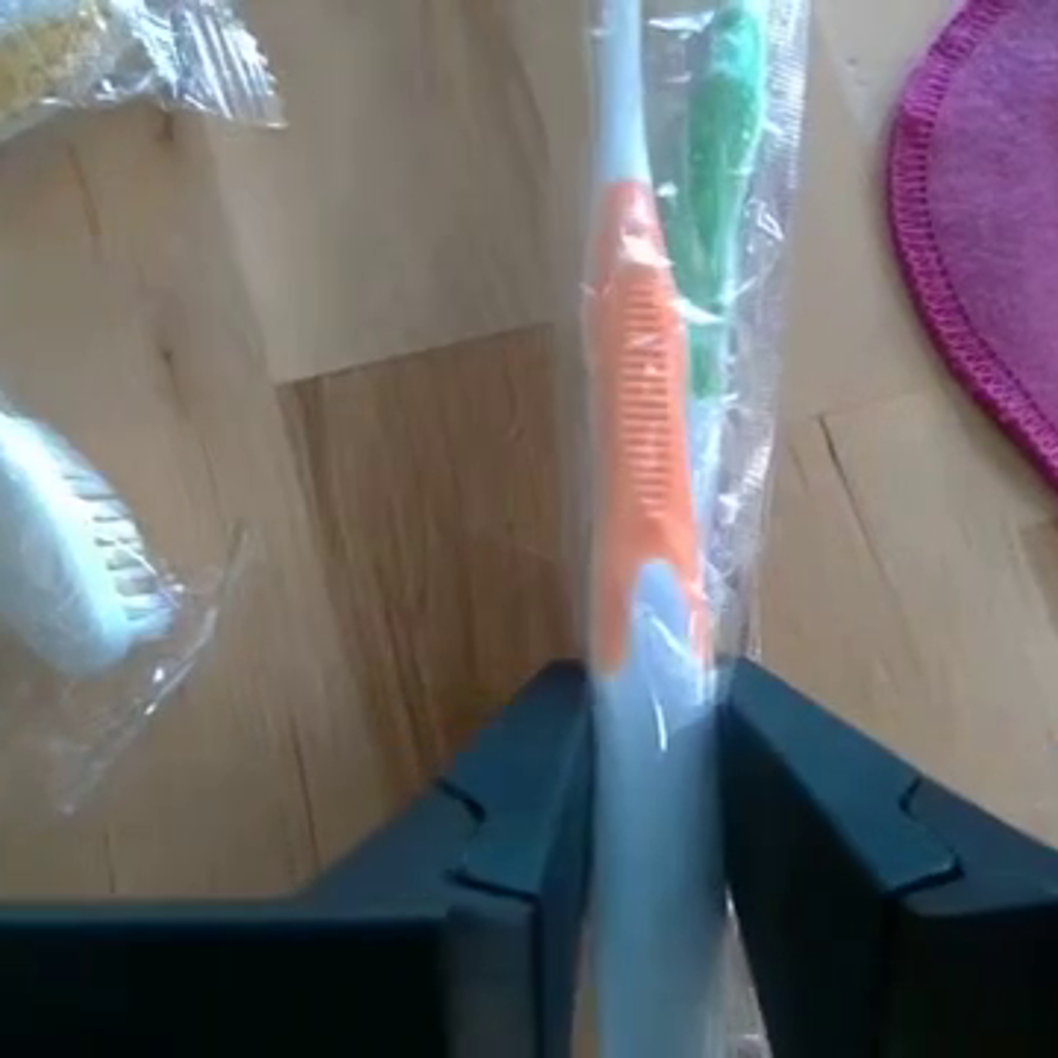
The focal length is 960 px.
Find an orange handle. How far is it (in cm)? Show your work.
Location: (639, 327)
Opposite edges: (598, 427), (687, 426)
Span in pixels = √((687 - 598)² + (427 - 426)²) = 89 px
True span ≈ 1.0 cm
Distance from the camera = focal length · true span / span in pixels = 960 · 1.0 / 89 = 10.8 cm
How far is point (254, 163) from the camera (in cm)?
12.1
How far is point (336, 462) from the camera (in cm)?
11.4
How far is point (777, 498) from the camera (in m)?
0.122
